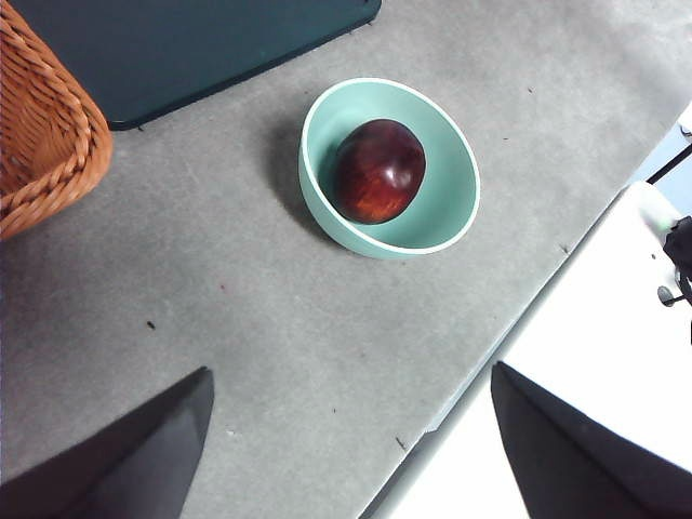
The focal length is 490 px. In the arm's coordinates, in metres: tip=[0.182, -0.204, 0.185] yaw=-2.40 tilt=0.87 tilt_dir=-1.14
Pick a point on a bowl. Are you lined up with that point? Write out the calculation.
Bowl: pixel (454, 162)
Spot straight below the gripper: (250, 445)
Error right in the image ≈ 0.115 m
Error up in the image ≈ 0.181 m
Image right, in the arm's axes = (cos(yaw), sin(yaw)) = (cos(-2.40), sin(-2.40)) = (-0.737, -0.675)
Image up, in the arm's axes = (-sin(yaw), cos(yaw)) = (0.675, -0.737)
Move = error right × image right + error up × image up = 0.115 × (-0.737, -0.675) + 0.181 × (0.675, -0.737) = (0.037, -0.211) m
Goal = tip + move = (0.182, -0.204) + (0.037, -0.211) = (0.219, -0.415) m
Length of the move = √(0.037² + (-0.211)²) = 0.214 m
Lined up (within 0.02 m)? 0.214 ≥ 0.02, so no
